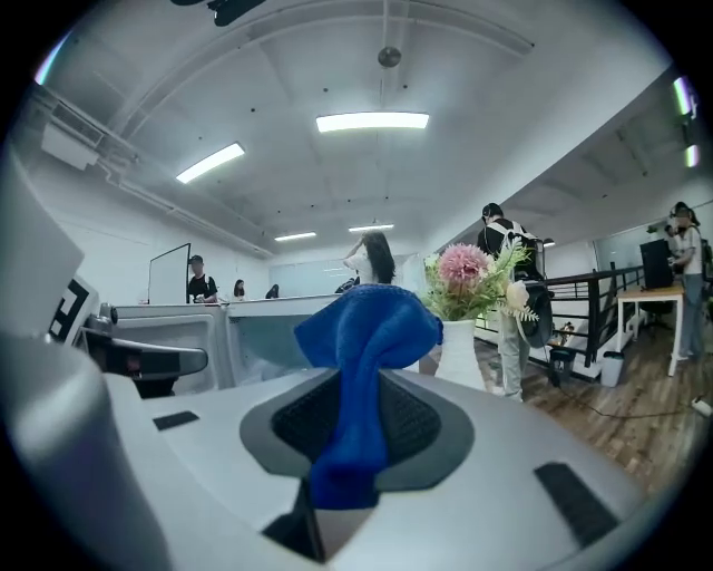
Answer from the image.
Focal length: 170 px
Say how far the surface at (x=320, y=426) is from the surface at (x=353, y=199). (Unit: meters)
4.9
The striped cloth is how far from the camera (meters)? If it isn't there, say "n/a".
n/a
